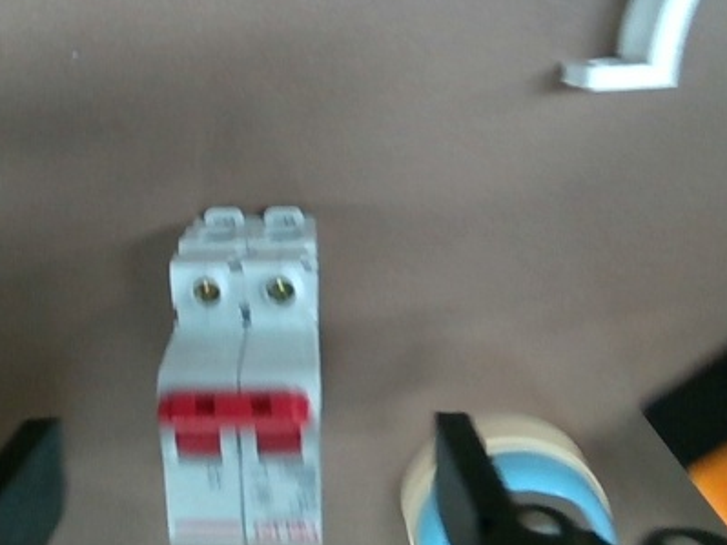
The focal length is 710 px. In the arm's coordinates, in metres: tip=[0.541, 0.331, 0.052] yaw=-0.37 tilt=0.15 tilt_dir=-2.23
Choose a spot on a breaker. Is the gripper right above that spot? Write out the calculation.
Breaker: at (241, 374)
Where the gripper would land: (247, 434)
Offset right in the picture ~ 0.000 m
Offset up in the picture ~ 0.019 m
Picture right, in the arm's axes = (cos(yaw), sin(yaw)) = (cos(-0.37), sin(-0.37)) = (0.932, -0.362)
Picture up, in the arm's axes = (-sin(yaw), cos(yaw)) = (0.362, 0.932)
Move = offset right * picture right + offset up * picture up = 0.000 * (0.932, -0.362) + 0.019 * (0.362, 0.932) = (0.007, 0.018) m
Goal = tip + move = (0.541, 0.331) + (0.007, 0.018) = (0.548, 0.349) m
Length of the move = sqrt(0.007**2 + 0.018**2) = 0.019 m
Lined up (within 0.02 m)? 0.019 < 0.02, so yes
